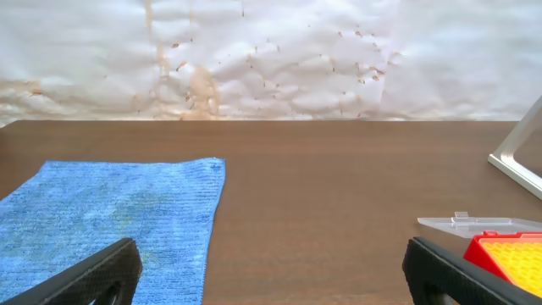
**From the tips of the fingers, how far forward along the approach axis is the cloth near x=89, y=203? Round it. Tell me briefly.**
Approx. 21 centimeters.

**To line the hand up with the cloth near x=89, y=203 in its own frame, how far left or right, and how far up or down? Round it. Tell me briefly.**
Move 25 centimeters to the left and 15 centimeters down.

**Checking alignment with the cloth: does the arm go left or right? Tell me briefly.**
It's left for the cloth.

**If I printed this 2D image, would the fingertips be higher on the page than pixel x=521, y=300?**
Yes.

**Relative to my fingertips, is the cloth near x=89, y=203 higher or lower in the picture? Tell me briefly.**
In the picture, the cloth near x=89, y=203 appears higher than the fingertips.

